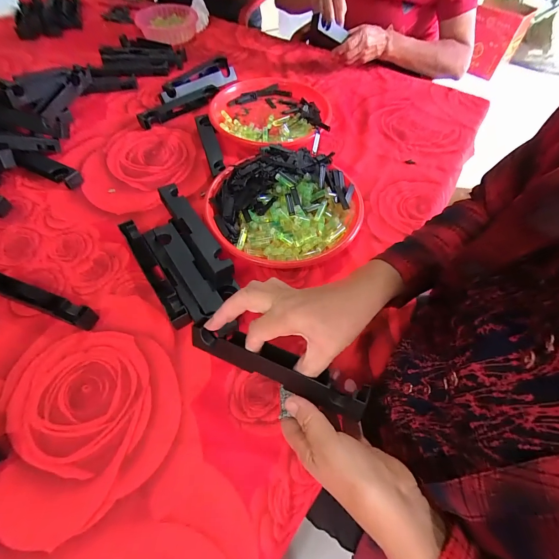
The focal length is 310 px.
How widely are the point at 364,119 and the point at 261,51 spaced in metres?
0.390

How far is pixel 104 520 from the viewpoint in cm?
31.5

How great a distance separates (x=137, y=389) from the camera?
0.381 meters

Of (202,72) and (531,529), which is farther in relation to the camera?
(202,72)

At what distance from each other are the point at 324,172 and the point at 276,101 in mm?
332

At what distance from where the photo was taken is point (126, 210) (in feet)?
1.757

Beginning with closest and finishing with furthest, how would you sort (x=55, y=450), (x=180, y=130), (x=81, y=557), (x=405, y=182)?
(x=81, y=557) → (x=55, y=450) → (x=405, y=182) → (x=180, y=130)

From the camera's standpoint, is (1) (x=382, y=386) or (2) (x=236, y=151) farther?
(2) (x=236, y=151)

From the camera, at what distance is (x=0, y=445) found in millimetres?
348

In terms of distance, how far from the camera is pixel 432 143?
0.659 m

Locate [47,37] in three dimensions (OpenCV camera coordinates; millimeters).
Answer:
(-662, -691, 887)

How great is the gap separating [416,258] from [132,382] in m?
0.361

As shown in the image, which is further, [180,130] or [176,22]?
[176,22]

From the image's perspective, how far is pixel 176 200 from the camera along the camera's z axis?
1.567ft

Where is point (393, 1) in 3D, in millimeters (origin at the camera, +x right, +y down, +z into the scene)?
(309, -754, 842)

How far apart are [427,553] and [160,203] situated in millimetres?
542

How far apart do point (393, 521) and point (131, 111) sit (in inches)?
31.70

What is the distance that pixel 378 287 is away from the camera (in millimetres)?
298

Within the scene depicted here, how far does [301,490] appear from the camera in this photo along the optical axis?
1.152 feet

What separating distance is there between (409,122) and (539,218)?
0.645m

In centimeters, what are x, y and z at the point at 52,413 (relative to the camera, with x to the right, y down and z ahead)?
(-26.7, 15.7, 36.4)

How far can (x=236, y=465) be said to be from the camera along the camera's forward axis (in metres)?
0.339

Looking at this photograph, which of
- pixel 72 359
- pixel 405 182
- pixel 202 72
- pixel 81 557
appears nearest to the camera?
pixel 81 557
